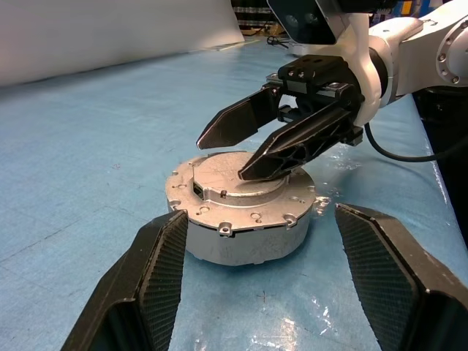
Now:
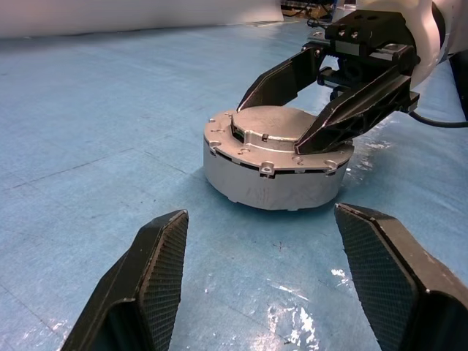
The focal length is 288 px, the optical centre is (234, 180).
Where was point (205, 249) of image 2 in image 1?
[189, 312]
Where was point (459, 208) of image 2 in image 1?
[428, 225]
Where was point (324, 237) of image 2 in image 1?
[305, 278]
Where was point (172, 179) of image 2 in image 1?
hidden
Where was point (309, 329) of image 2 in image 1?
out of view
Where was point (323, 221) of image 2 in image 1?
[301, 262]
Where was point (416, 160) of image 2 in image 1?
[383, 178]
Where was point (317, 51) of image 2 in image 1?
[274, 90]
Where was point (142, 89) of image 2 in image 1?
[110, 135]
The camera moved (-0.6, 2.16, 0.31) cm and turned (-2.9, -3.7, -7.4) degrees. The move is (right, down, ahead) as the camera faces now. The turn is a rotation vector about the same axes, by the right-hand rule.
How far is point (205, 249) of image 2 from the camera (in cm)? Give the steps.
In image 1: (189, 312)
Lens distortion: small
Corrected for the turn = (189, 312) rotated by (2.9, 3.7, 7.4) degrees = (193, 288)
Disparity in y = 288 - 249 = 39 px
Pixels from centre = 288 - 180 = 108 px
Depth = (focal length * move down - pixels from centre * move ahead) / disparity = (288 * 2.16 - 108 * 0.31) / 39 = (622.08 - 33.48) / 39 = 588.6 / 39 = 15.1 cm
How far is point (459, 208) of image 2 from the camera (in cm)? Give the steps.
In image 1: (428, 225)
Lens distortion: small
Corrected for the turn = (428, 225) rotated by (2.9, 3.7, 7.4) degrees = (447, 239)
Disparity in y = 239 - 208 = 31 px
Pixels from centre = 239 - 180 = 59 px
Depth = (focal length * move down - pixels from centre * move ahead) / disparity = (288 * 2.16 - 59 * 0.31) / 31 = (622.08 - 18.29) / 31 = 603.79 / 31 = 19.5 cm
